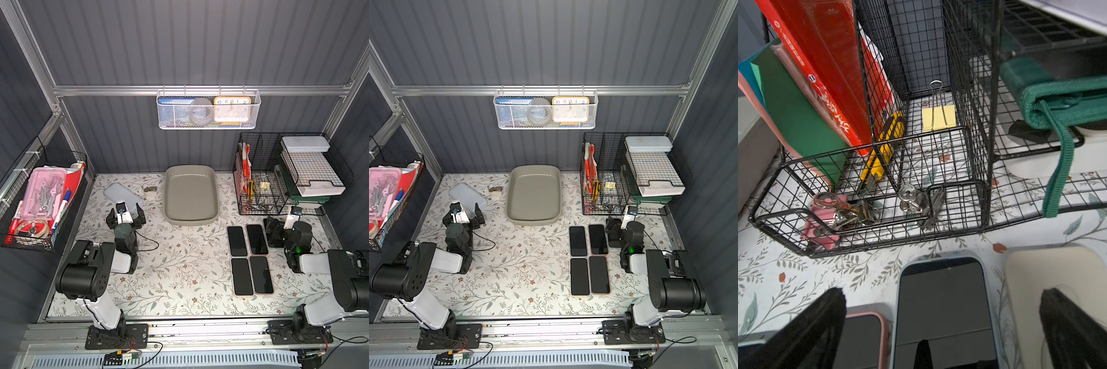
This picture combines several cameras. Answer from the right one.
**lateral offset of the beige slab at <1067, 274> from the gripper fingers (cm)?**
About 9.8 centimeters to the right.

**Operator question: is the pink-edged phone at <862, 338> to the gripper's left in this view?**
Yes

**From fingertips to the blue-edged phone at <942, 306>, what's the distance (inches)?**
Approximately 3.0 inches.

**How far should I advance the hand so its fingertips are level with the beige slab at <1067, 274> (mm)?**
Looks like 56 millimeters.

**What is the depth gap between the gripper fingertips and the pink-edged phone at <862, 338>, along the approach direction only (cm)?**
I'd say 2.5 centimeters.

